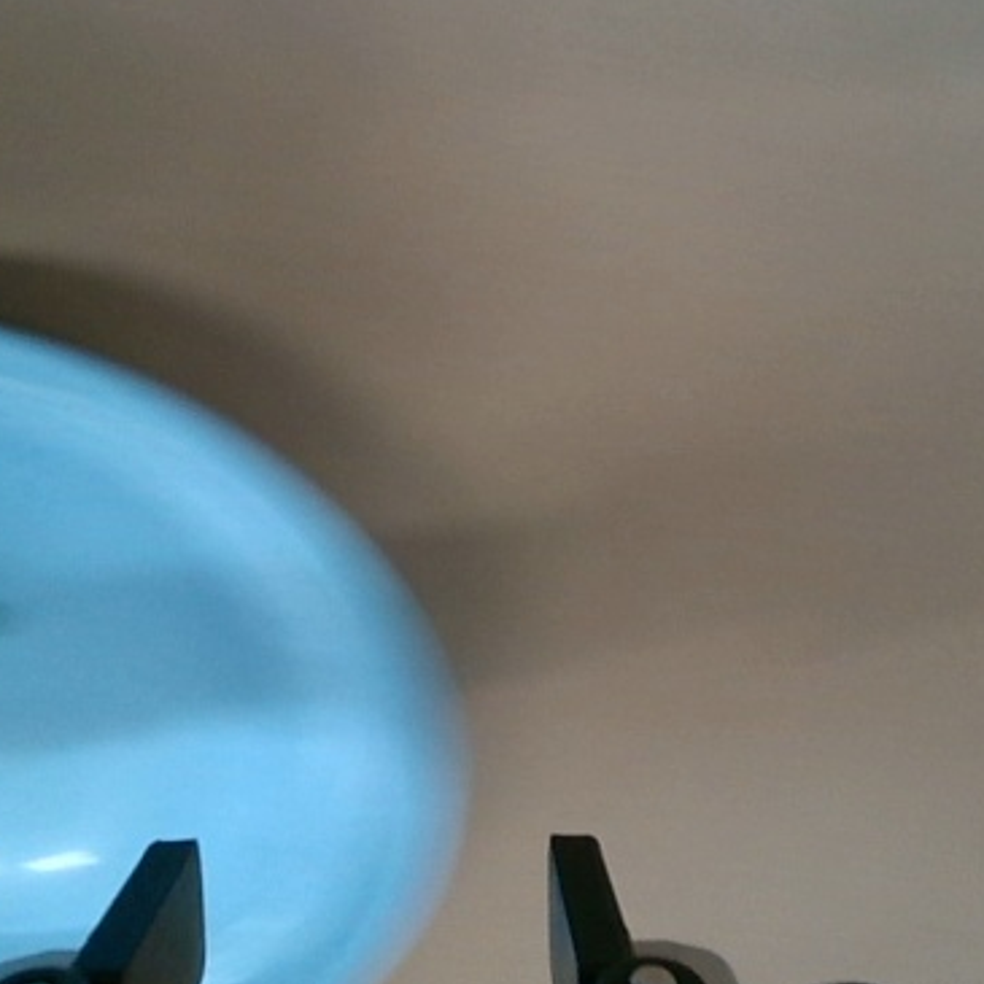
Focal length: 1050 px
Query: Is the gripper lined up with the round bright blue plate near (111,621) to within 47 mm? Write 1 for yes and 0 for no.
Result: 0
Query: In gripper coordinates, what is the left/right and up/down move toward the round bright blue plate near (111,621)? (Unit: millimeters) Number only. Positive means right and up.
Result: [-52, 36]
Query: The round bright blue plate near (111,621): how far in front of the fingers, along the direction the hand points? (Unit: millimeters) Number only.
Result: 36
